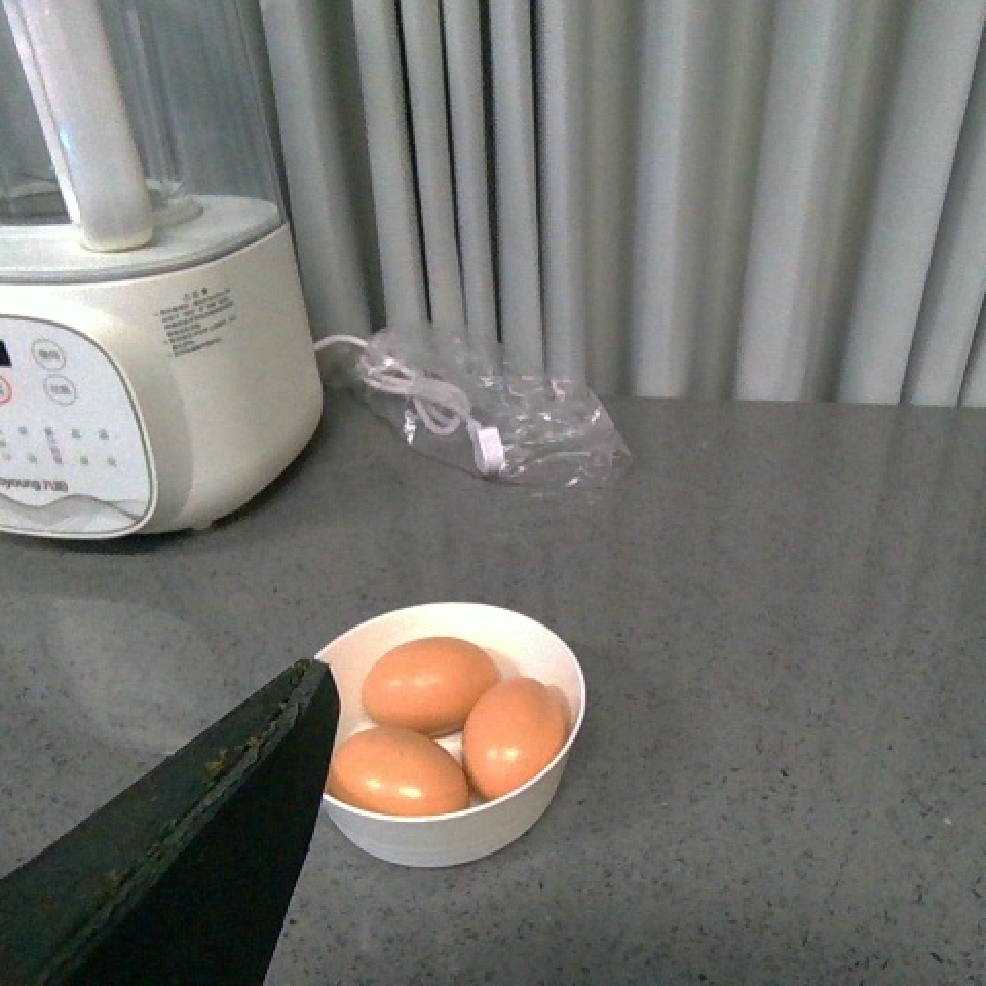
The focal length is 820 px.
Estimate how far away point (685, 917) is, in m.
0.293
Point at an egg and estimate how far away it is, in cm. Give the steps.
Position in the image: (428, 683)
Edge pixels: (370, 670), (480, 694)
Size in pixels = √((480 - 370)² + (694 - 670)²) = 113 px
Real size ≈ 4.9 cm
Depth = focal length × real size / size in pixels = 820 × 4.9 / 113 = 35.6 cm
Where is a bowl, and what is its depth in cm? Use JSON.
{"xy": [524, 646], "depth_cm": 36.7}
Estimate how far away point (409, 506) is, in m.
0.544
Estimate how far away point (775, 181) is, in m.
0.623
